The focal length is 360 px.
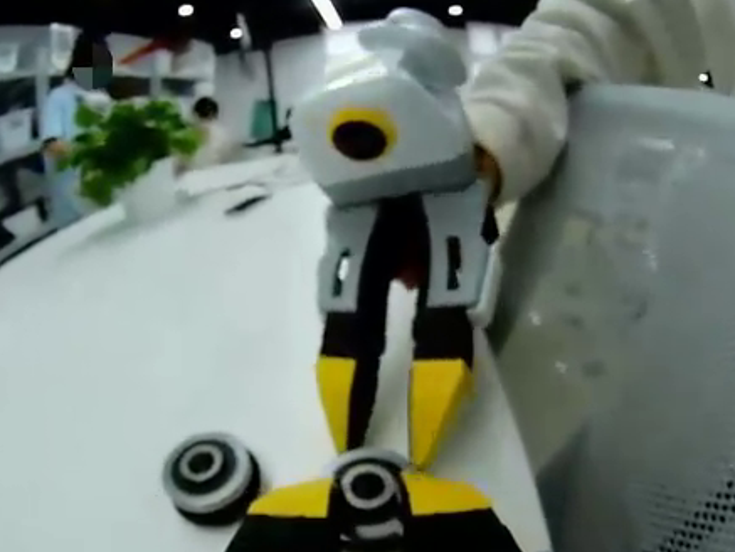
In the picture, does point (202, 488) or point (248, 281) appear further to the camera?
point (248, 281)

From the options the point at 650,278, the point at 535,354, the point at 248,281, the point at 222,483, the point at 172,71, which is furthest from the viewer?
the point at 172,71

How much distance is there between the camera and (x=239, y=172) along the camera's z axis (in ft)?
3.965

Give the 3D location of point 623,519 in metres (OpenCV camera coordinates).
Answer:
(0.110, 0.099, 0.096)

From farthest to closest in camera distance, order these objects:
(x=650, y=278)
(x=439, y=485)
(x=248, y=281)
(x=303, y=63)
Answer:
(x=303, y=63) → (x=248, y=281) → (x=650, y=278) → (x=439, y=485)

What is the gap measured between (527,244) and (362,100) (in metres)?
0.176

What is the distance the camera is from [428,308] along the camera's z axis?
5.71 inches

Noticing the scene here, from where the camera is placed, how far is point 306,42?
430.4cm

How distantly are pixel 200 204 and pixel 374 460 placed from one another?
2.543ft

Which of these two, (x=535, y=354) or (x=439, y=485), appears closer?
(x=439, y=485)

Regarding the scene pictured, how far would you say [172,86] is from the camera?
3.142m

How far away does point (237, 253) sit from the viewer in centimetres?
41.0

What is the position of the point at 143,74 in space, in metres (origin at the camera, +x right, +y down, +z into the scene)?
(-2.039, -1.937, 2.474)

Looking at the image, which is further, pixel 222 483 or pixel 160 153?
pixel 160 153

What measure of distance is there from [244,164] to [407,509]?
165.8cm

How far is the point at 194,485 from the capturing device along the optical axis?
0.366 ft

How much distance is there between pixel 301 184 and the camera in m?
0.823

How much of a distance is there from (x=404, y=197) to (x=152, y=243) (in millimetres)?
503

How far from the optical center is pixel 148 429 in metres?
0.161

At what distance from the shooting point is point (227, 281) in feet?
1.098

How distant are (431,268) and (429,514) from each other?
0.099 m

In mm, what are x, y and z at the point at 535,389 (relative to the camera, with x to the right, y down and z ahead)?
(104, 68, 195)

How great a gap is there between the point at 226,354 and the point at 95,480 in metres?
0.123
